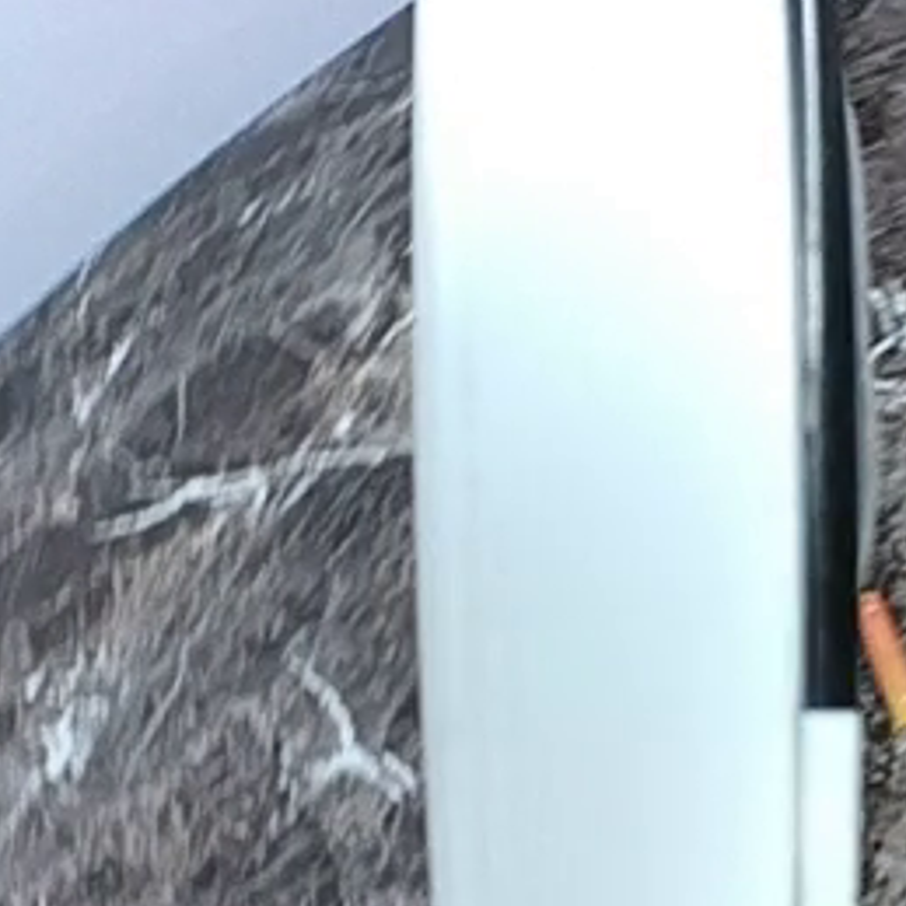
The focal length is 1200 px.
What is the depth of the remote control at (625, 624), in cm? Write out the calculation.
Actual size ≈ 2.4 cm
Opposite edges: (418, 624), (858, 624)
Size in pixels = 858 - 418 = 440 px
Distance from the camera = focal length · actual size / size in pixels = 1200 · 2.4 / 440 = 6.5 cm
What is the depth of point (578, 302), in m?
0.064
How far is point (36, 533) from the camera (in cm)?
45.9
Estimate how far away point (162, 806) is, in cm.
37.6
